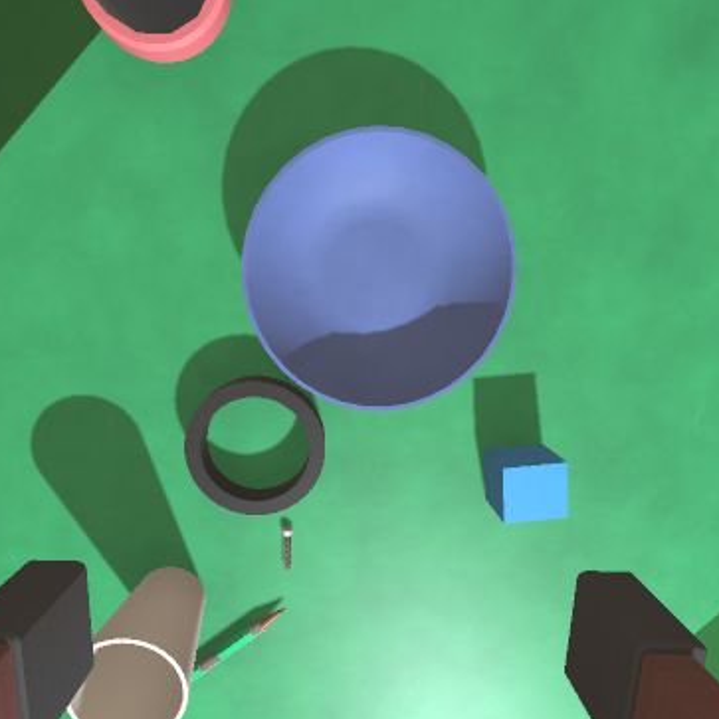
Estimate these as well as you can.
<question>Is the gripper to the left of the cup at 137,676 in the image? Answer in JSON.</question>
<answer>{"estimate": false}</answer>
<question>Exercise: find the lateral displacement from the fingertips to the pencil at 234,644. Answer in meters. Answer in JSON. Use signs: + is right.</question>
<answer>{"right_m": -0.09}</answer>
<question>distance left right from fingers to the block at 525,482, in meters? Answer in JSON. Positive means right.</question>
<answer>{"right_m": 0.13}</answer>
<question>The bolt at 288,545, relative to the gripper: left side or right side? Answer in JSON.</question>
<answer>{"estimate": "left"}</answer>
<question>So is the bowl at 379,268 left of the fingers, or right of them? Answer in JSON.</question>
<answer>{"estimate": "right"}</answer>
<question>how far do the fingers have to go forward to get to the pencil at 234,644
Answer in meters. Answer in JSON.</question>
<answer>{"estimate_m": 0.30}</answer>
